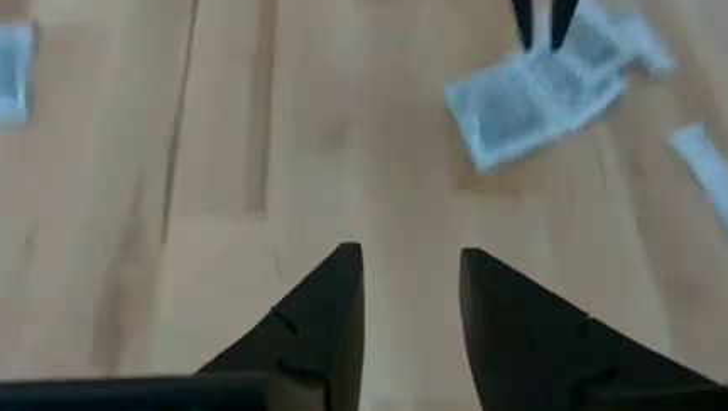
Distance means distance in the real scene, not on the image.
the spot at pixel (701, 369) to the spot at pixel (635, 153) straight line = 11cm
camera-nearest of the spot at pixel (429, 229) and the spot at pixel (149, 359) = the spot at pixel (149, 359)
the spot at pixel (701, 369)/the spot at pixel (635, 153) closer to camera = the spot at pixel (701, 369)
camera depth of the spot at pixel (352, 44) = 29cm
